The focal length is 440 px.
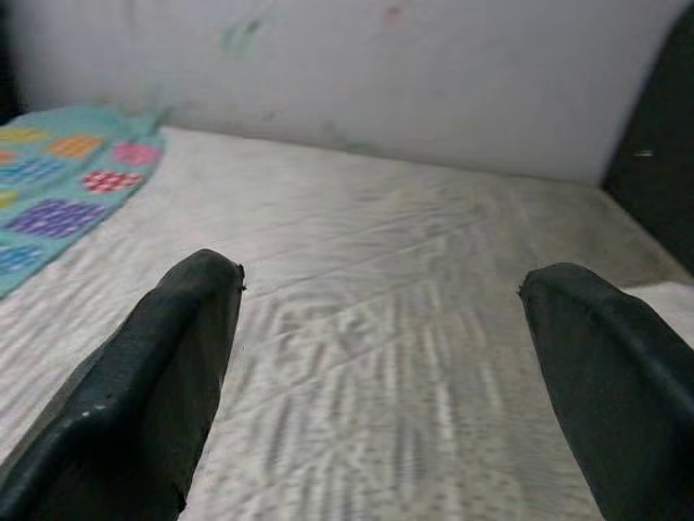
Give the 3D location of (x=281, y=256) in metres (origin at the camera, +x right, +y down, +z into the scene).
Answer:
(-0.118, 0.002, 0.773)

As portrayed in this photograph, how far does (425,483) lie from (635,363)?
44.5cm

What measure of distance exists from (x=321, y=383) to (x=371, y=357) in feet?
0.27

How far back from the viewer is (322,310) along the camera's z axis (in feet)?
2.17

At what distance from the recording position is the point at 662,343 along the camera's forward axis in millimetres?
67

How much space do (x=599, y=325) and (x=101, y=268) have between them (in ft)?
2.46

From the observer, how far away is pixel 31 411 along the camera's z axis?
1.539 ft

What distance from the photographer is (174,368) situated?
0.211ft

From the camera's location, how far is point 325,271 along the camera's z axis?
750mm

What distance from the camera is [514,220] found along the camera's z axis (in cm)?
100.2

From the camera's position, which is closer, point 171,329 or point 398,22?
point 171,329

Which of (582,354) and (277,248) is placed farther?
(277,248)

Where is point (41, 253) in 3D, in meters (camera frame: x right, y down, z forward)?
(-0.490, -0.004, 0.700)

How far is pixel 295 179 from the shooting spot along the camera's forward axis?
105.4 centimetres

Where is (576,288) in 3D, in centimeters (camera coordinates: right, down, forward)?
(4.4, 0.6, 8.5)

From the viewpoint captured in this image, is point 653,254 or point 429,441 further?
point 653,254

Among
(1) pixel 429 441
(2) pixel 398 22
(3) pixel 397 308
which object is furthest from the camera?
(2) pixel 398 22

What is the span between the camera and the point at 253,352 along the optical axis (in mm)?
576

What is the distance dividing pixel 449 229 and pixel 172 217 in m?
0.56

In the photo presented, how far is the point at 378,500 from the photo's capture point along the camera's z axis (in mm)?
431

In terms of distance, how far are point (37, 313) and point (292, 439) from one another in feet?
1.30

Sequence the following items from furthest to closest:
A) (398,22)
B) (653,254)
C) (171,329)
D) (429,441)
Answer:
(398,22)
(653,254)
(429,441)
(171,329)

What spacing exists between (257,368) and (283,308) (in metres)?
0.12
